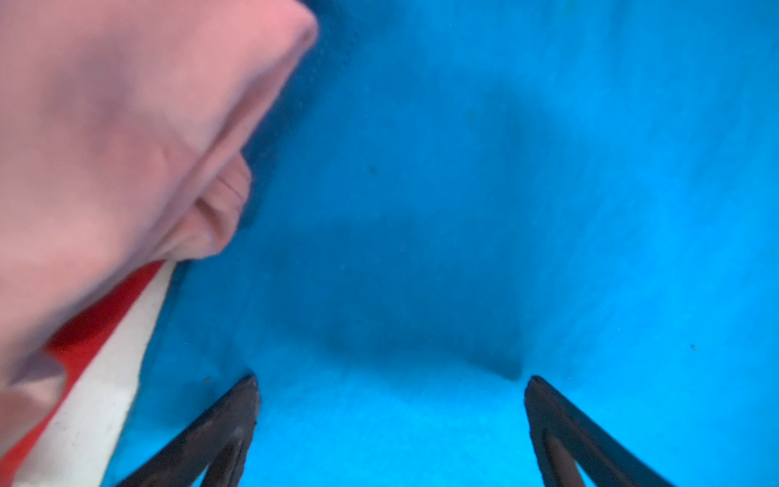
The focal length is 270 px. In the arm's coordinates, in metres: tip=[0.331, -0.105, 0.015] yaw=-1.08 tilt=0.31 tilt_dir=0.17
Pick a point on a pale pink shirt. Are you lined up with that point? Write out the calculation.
Pale pink shirt: at (106, 147)
Where the gripper would land: (387, 386)
Offset right in the image: about -0.048 m
Offset up in the image: about 0.072 m
Image right, in the arm's axes = (cos(yaw), sin(yaw)) = (cos(-1.08), sin(-1.08)) = (0.471, -0.882)
Image up, in the arm's axes = (-sin(yaw), cos(yaw)) = (0.882, 0.471)
Move = offset right * image right + offset up * image up = -0.048 * (0.471, -0.882) + 0.072 * (0.882, 0.471) = (0.041, 0.076) m
Target = tip + move = (0.331, -0.105) + (0.041, 0.076) = (0.372, -0.029) m
Length of the move = sqrt(0.041^2 + 0.076^2) = 0.086 m
Lined up (within 0.02 m)? 0.086 >= 0.02, so no
